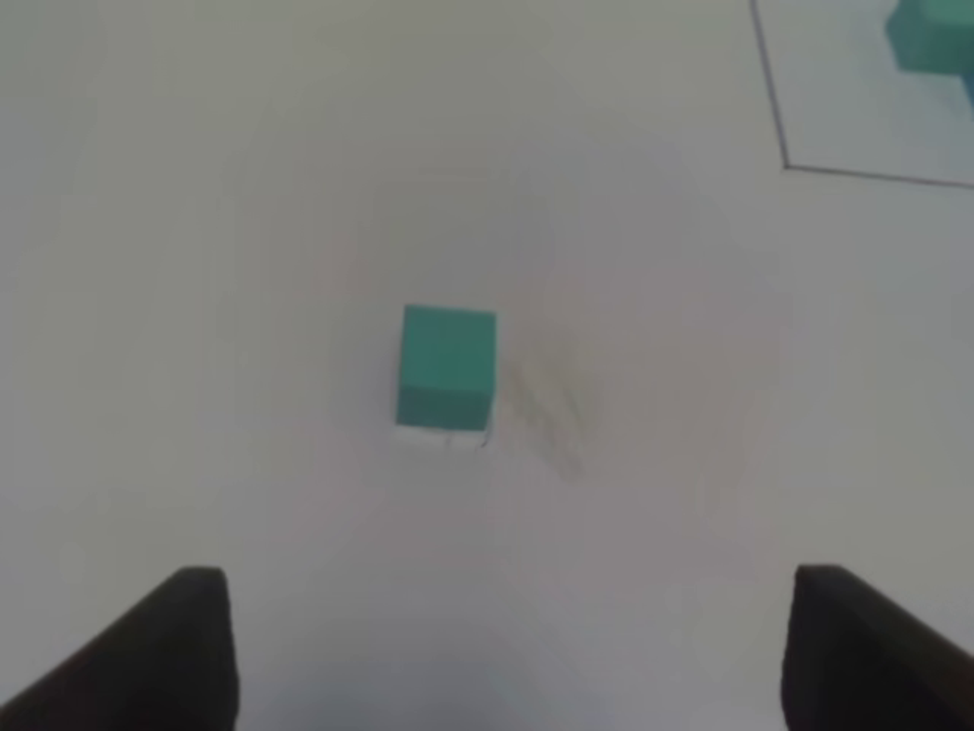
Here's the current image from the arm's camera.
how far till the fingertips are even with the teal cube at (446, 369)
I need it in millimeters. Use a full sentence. Looking down the gripper's axis, the fingertips are behind the teal cube at (446, 369) by 248 mm.
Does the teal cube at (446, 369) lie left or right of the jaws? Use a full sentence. Relative to the end effector, the teal cube at (446, 369) falls on the left.
